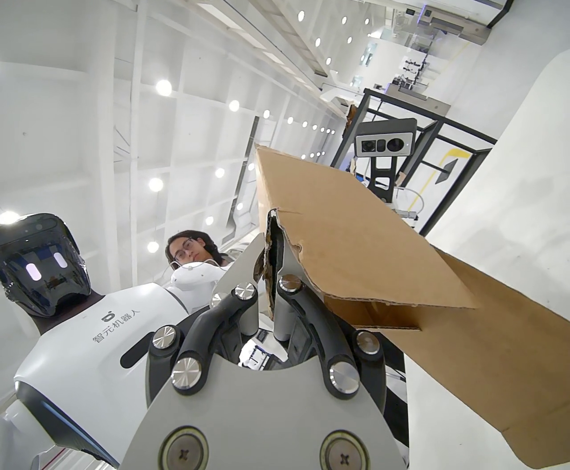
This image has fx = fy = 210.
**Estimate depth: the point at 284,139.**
568.4 cm.

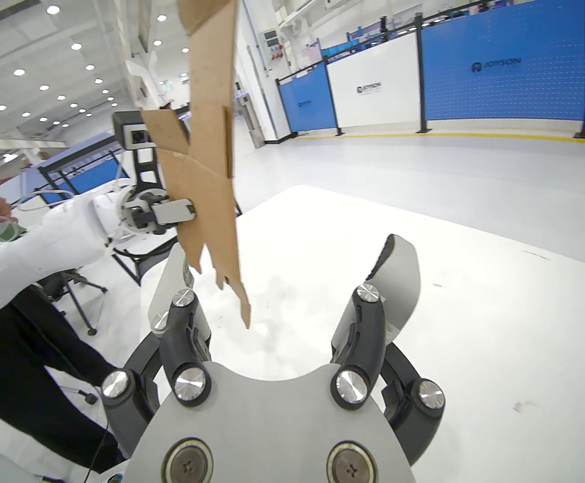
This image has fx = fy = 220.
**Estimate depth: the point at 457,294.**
28.3 cm.

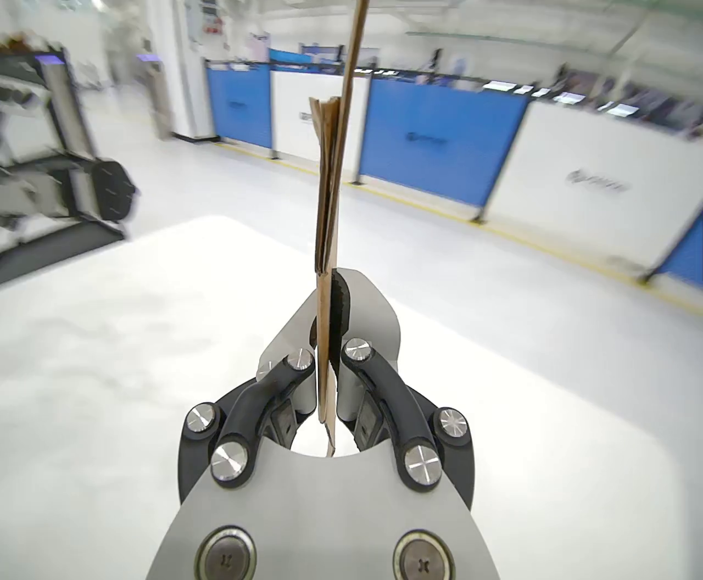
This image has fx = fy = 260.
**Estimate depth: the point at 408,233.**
224.5 cm.

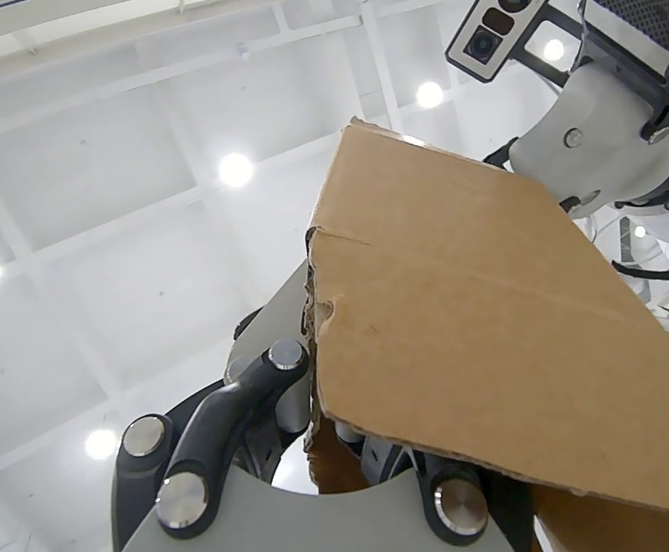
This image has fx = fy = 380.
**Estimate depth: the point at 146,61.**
319.8 cm.

